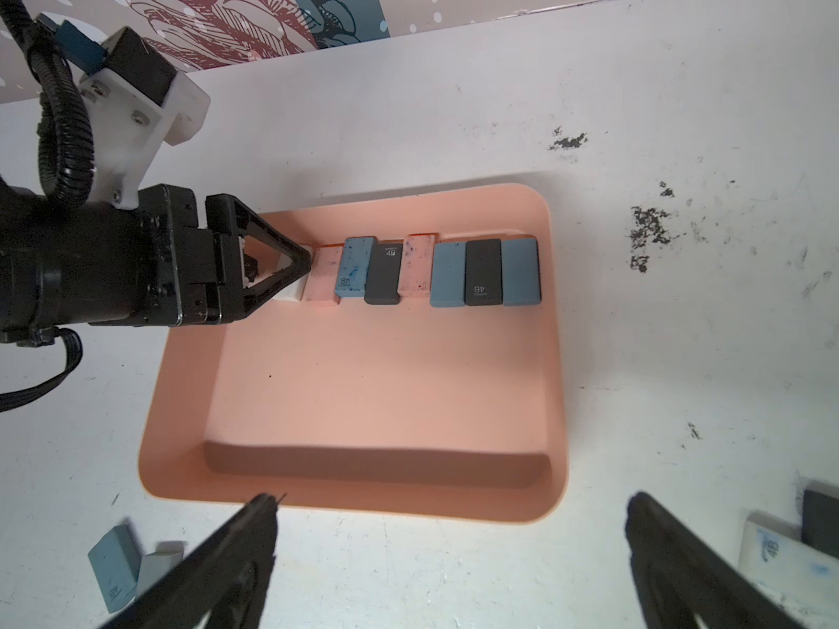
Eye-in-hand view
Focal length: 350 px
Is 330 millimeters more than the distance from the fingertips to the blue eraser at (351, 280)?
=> yes
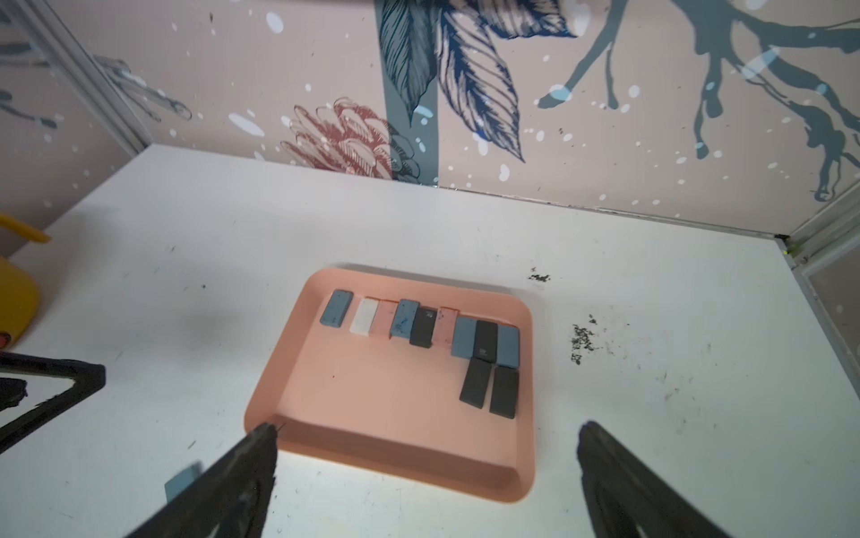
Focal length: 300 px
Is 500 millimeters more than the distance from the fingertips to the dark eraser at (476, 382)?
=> yes
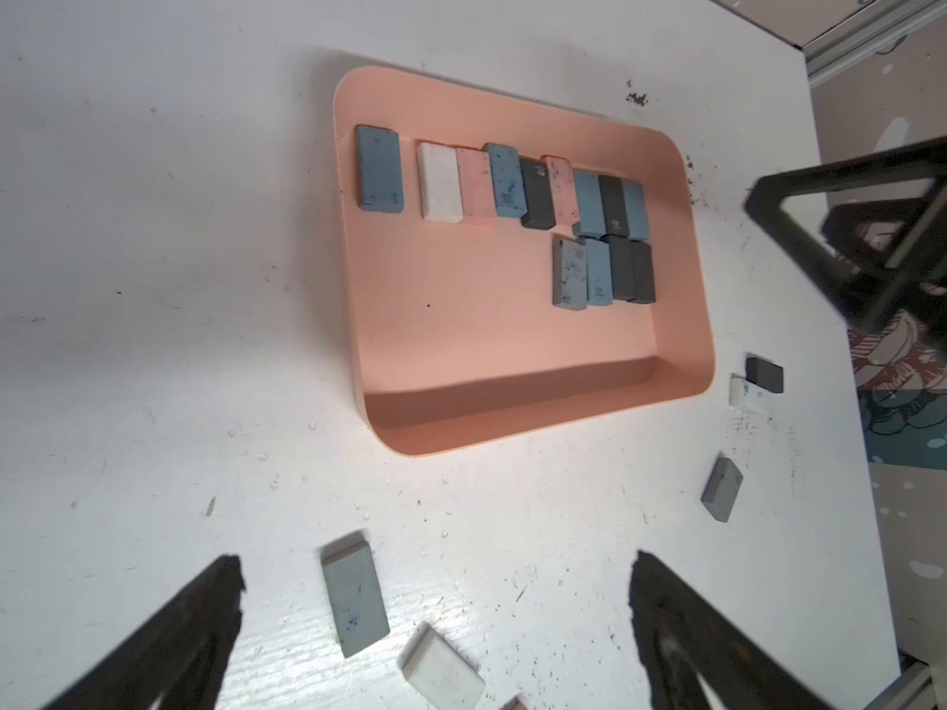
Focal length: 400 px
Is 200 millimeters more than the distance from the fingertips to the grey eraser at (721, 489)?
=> no
